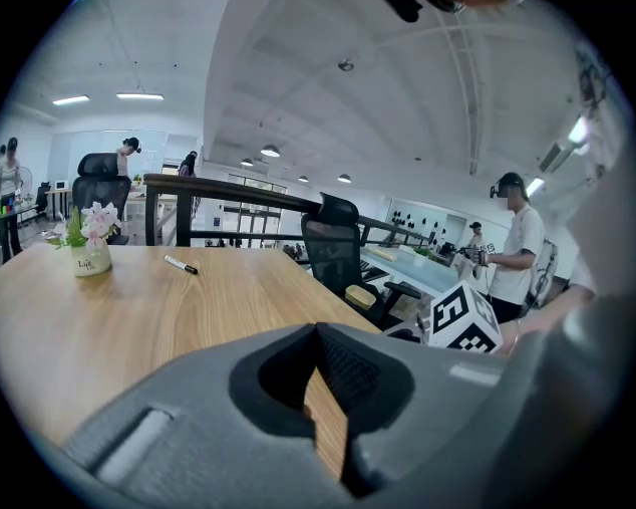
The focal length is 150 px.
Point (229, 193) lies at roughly 23 inches from the camera.
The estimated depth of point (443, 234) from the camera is 177 inches.
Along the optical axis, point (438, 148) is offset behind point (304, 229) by 85 inches.
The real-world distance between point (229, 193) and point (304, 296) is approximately 22 inches.
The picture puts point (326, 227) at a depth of 33 inches.
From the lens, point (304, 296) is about 16 inches away.
